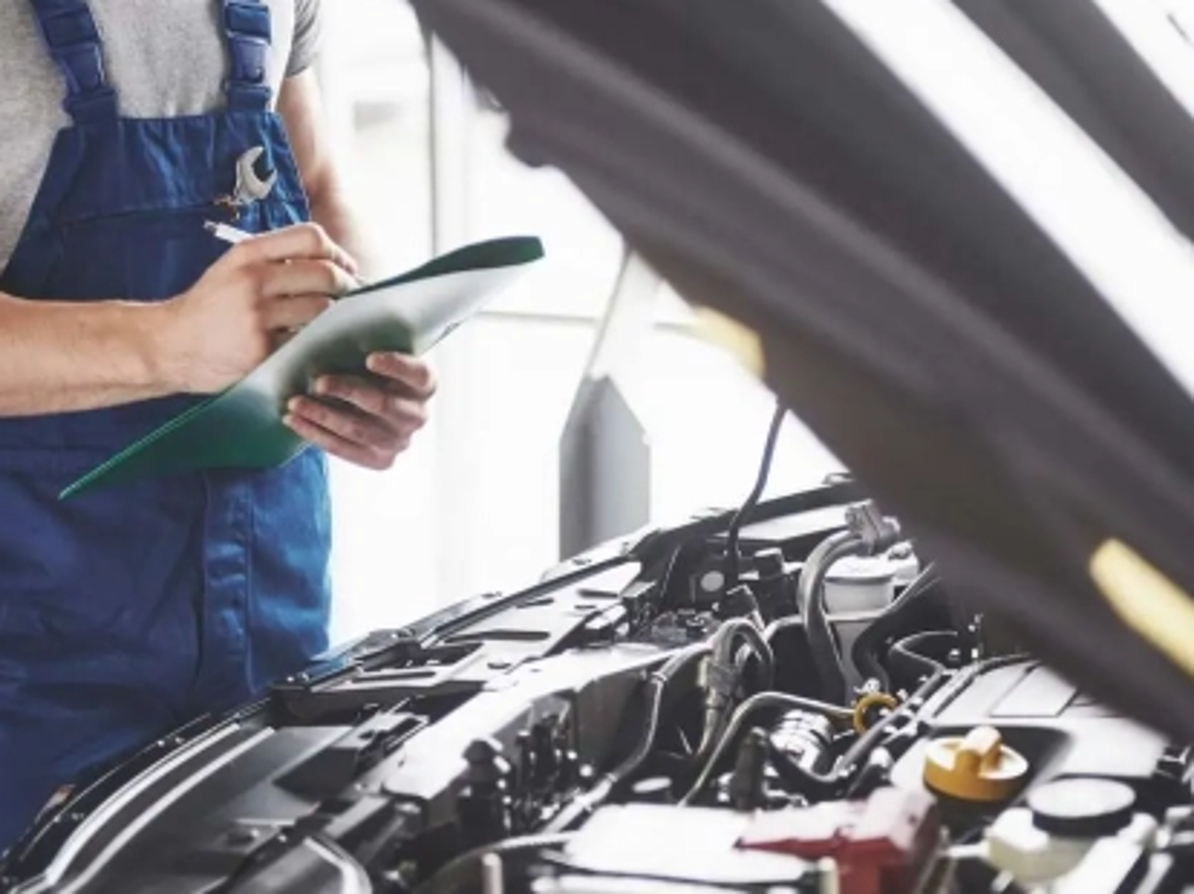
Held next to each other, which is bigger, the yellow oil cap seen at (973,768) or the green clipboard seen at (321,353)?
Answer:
green clipboard
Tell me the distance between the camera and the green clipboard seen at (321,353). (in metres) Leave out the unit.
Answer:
1.74
